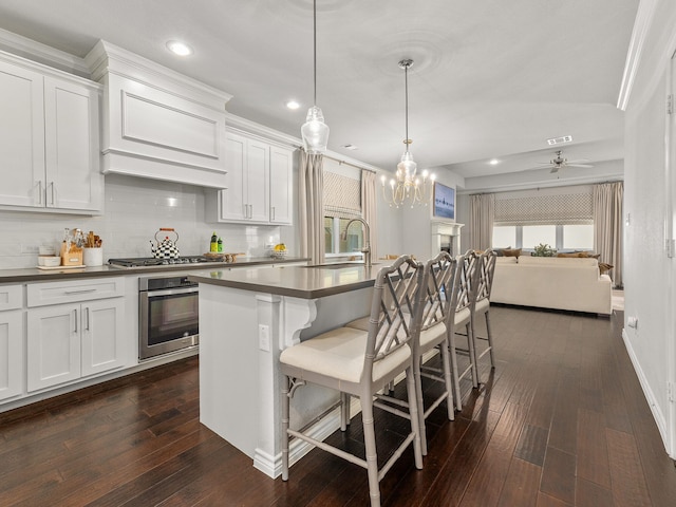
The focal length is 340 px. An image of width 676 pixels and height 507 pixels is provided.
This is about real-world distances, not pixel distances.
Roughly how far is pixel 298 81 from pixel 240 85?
597mm

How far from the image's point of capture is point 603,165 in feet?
25.2

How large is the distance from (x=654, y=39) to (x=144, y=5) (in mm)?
3395

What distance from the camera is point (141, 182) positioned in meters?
3.43

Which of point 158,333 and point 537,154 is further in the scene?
point 537,154

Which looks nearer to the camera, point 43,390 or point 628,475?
point 628,475

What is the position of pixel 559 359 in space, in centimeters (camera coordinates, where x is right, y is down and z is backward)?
(208, 100, -319)

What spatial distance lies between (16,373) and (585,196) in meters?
10.6

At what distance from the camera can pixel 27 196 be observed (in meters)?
2.53

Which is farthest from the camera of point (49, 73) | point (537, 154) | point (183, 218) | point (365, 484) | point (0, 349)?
point (537, 154)

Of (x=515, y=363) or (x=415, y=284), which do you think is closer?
(x=415, y=284)

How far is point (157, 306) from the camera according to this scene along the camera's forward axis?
2963 millimetres

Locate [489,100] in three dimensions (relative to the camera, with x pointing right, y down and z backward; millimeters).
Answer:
(1708, -1720, -3818)

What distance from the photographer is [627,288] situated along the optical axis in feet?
11.2

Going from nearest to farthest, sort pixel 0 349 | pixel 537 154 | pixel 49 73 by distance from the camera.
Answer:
pixel 0 349 → pixel 49 73 → pixel 537 154

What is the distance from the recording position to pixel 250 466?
1.69 m

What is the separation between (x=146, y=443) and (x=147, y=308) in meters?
1.29

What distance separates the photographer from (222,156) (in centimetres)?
363

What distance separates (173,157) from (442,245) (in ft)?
20.5

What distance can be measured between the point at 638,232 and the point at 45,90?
480cm

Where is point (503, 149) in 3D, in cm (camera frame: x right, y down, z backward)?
(284, -179, -582)

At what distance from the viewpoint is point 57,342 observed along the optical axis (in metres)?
2.42

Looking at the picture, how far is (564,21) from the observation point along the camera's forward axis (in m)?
2.46
